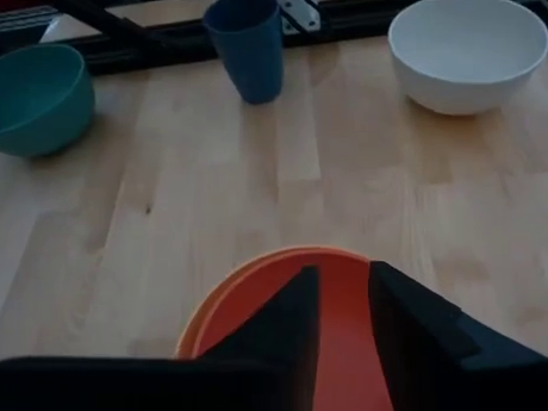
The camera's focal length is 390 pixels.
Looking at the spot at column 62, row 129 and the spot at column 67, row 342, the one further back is the spot at column 62, row 129.
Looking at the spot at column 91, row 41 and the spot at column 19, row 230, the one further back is the spot at column 91, row 41.
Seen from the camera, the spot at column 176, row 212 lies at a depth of 15.6 inches.
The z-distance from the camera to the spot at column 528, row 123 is 15.1 inches.
